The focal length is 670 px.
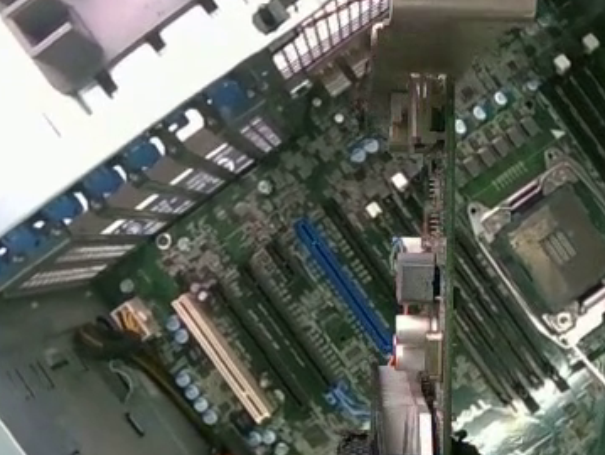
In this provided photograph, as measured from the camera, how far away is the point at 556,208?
1.230 feet

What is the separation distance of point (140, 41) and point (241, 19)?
7.70 inches

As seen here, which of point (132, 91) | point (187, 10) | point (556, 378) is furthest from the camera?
point (187, 10)

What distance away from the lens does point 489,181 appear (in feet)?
1.249

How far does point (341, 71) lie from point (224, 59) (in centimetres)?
14.2

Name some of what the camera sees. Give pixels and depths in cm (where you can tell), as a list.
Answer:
- square silver processor socket [578, 256]: 37.3 cm
- silver end bracket [413, 283]

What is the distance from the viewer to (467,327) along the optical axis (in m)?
0.380

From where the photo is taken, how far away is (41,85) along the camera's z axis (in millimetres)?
432

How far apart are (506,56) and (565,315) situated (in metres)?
0.156

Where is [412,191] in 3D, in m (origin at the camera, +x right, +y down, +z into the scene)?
(0.064, -0.021, 0.383)

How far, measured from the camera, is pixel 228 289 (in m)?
0.396

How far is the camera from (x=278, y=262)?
0.386 meters

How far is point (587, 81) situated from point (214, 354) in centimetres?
26.6

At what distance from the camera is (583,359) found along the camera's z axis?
1.142 feet

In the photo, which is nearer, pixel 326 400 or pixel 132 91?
pixel 132 91

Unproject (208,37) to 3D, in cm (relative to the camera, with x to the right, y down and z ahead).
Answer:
(-3.3, -6.8, 24.7)

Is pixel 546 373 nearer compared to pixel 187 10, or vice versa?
pixel 546 373

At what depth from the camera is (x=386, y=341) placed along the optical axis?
1.248 feet
